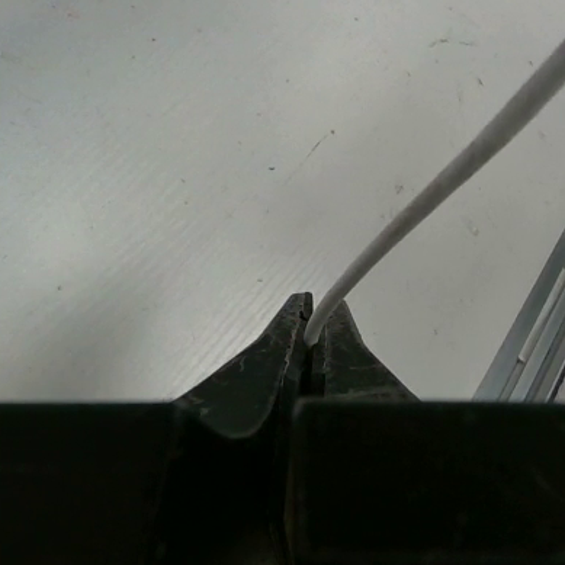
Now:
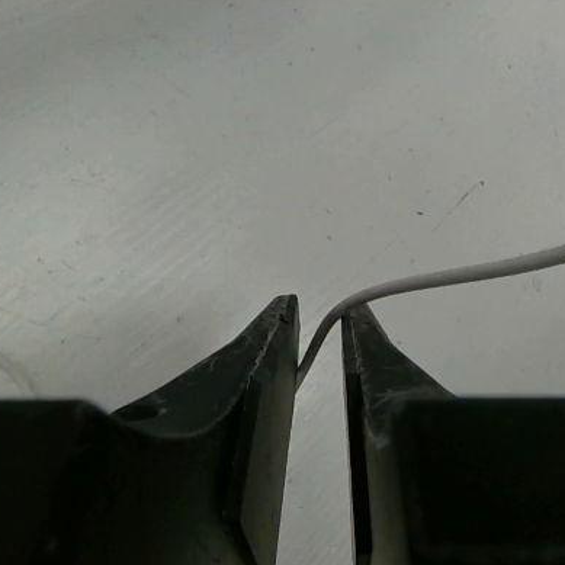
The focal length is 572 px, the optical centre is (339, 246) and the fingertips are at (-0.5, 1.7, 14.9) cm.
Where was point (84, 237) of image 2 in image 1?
out of view
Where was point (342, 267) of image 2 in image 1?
[201, 227]
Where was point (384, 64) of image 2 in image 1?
[225, 40]
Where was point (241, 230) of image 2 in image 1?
[104, 208]
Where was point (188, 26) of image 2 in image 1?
[33, 42]
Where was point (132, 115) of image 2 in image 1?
out of view
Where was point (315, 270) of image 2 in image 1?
[177, 232]
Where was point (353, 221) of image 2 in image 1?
[208, 185]
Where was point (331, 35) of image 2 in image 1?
[171, 23]
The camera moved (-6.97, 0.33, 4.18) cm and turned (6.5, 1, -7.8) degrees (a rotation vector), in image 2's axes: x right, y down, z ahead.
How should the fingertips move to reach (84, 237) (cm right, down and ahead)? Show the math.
Same point in image 1: out of view, so can't triangulate
Estimated depth ≈ 17.7 cm
Right of the camera = (x - centre x) × depth / focal length = (84 - 339) × 17.7 / 572 = -7.9 cm
Down from the camera = (y - centre y) × depth / focal length = (237 - 246) × 17.7 / 572 = -0.3 cm
Offset = (right, down, depth) - fingertips = (-7.9, -0.3, 17.7) - (-0.5, 1.7, 14.9) = (-7.4, -2.0, 2.8) cm
Would the fingertips close on that exact spot? no
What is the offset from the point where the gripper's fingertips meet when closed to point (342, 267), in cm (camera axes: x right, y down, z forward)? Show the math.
Same point in image 1: (201, 227)
Lens distortion: small
Without the rotation = (201, 227) rotated by (-6.5, -1, 7.8) degrees = (190, 272)
Shift in x = 190 - 342 = -152 px
Pixels from centre = 190 - 339 = -149 px
Depth = (focal length × move right - pixels from centre × move ahead) / shift = (572 × (-6.97) - (-149) × 4.18) / (-152) = (-3986.84 - (-622.82)) / (-152) = -3364.02 / (-152) = 22.1 cm
Right of the camera = (x - centre x) × depth / focal length = (342 - 339) × 22.1 / 572 = 0.1 cm
Down from the camera = (y - centre y) × depth / focal length = (267 - 246) × 22.1 / 572 = 0.8 cm
Offset = (right, down, depth) - fingertips = (0.1, 0.8, 22.1) - (-0.5, 1.7, 14.9) = (0.6, -0.9, 7.2) cm
Would the fingertips close on that exact spot? no
